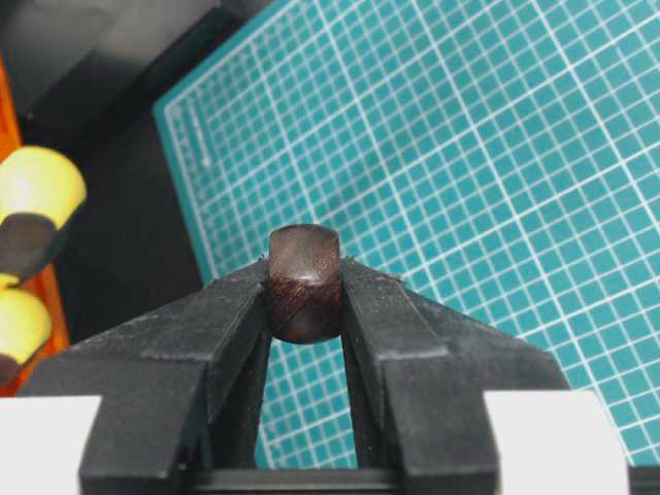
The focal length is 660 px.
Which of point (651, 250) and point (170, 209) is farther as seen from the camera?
point (170, 209)

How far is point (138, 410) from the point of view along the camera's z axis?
7.1cm

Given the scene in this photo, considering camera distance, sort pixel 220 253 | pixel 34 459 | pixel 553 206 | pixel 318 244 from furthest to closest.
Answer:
pixel 220 253 > pixel 553 206 > pixel 318 244 > pixel 34 459

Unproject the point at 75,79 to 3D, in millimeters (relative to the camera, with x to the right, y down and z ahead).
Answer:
(-173, -117, 466)

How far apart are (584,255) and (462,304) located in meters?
0.058

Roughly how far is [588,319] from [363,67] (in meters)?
0.170

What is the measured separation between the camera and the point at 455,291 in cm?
30.5

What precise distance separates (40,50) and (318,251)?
1.449 feet

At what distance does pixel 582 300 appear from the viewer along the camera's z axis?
0.892ft

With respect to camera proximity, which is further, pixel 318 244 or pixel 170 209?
pixel 170 209

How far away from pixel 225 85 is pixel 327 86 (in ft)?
0.250

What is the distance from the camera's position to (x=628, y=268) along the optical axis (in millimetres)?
263

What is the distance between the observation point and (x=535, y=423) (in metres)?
0.068

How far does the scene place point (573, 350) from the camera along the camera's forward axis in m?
0.272

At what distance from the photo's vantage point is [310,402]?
0.345m

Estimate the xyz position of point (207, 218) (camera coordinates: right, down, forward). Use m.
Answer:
(-0.067, -0.015, 0.400)

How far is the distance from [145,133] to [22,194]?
25.0cm

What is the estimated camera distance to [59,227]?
0.696ft

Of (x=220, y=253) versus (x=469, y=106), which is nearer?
(x=469, y=106)

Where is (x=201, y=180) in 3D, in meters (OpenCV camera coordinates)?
(-0.072, -0.039, 0.406)

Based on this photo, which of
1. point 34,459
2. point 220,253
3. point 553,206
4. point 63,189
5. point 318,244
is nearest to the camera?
point 34,459

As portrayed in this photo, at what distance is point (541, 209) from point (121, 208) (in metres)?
0.283

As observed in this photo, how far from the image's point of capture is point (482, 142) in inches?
12.01
